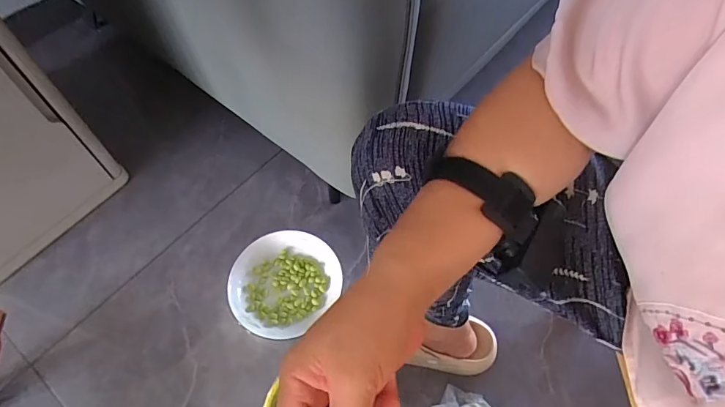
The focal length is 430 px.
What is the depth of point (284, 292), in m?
0.698
